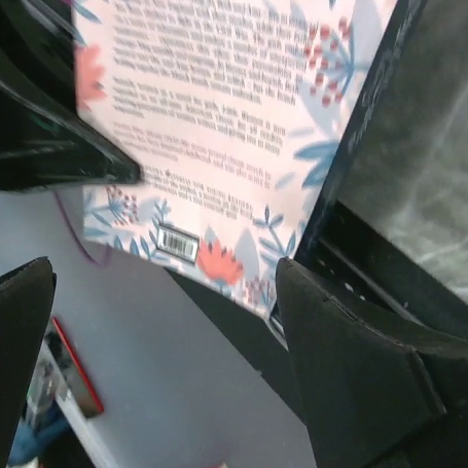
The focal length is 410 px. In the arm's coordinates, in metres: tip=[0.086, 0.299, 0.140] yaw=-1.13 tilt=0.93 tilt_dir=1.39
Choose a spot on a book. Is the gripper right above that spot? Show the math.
Book: pixel (239, 84)
Where the gripper would land: (265, 224)
Error right in the image ≈ -0.008 m
Error up in the image ≈ 0.062 m
Image right, in the arm's axes = (cos(yaw), sin(yaw)) = (cos(-1.13), sin(-1.13)) = (0.427, -0.904)
Image up, in the arm's axes = (-sin(yaw), cos(yaw)) = (0.904, 0.427)
Move = error right × image right + error up × image up = -0.008 × (0.427, -0.904) + 0.062 × (0.904, 0.427) = (0.053, 0.034) m
New position = tip + move = (0.086, 0.299) + (0.053, 0.034) = (0.139, 0.333) m
Distance to move = √(0.053² + 0.034²) = 0.063 m
Lined up (within 0.02 m)? 0.063 ≥ 0.02, so no
